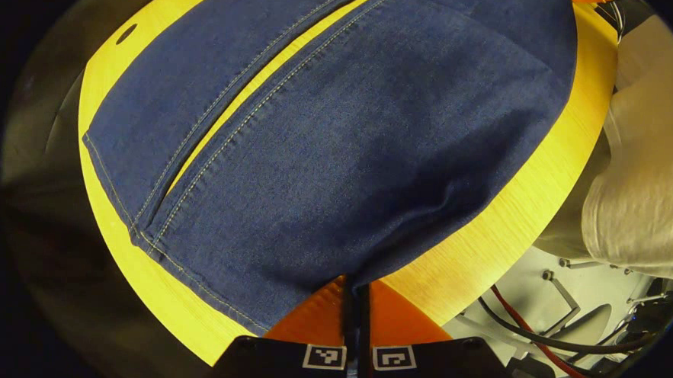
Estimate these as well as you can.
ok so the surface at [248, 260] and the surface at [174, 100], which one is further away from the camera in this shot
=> the surface at [174, 100]
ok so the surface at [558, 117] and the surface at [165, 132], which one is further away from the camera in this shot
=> the surface at [165, 132]
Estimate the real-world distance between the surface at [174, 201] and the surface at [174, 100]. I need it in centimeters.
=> ~8.9 centimetres
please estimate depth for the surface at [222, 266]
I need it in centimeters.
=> ~13.0 centimetres
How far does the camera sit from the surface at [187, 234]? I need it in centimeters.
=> ~13.5 centimetres
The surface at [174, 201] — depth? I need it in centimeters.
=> ~13.9 centimetres
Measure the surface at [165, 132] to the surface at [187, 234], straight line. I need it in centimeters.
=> ~8.8 centimetres
